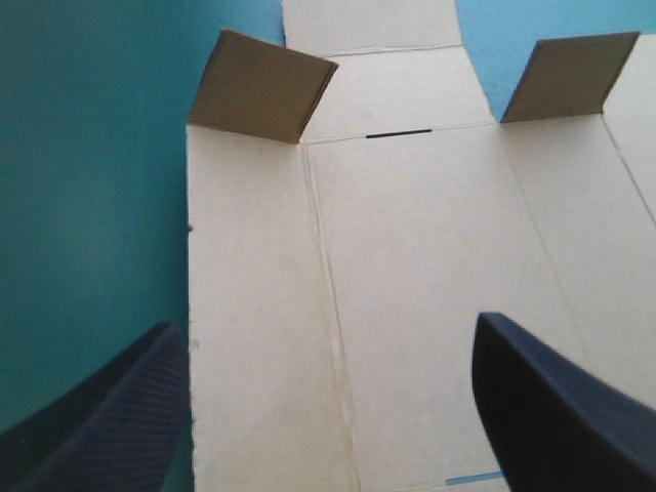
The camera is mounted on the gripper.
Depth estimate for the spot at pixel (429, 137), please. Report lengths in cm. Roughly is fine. Measured from the camera, the spot at pixel (429, 137) is 44 centimeters away.
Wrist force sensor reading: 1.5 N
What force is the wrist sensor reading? The wrist force sensor reads 1.5 N.
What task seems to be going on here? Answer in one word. Folding
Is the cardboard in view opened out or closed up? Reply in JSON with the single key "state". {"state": "opened out"}
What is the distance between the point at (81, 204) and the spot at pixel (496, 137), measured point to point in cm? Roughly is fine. The direct distance between the point at (81, 204) and the spot at pixel (496, 137) works out to 35 centimeters.
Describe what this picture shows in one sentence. A pale cardboard sheet with creases and raised brown flaps lies on a blue-green surface, with two dark gripper fingers at the bottom of the view.
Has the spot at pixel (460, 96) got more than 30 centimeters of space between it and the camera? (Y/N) Y
